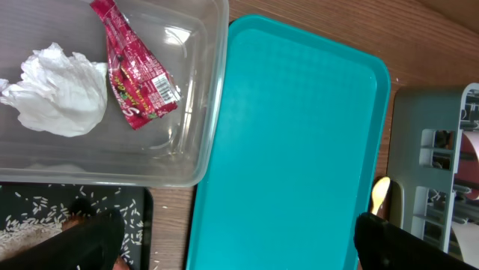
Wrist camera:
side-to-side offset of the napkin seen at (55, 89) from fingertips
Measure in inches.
Estimate: 7.2 in to the left.

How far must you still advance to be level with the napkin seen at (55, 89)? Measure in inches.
6.4 in in the pointing direction.

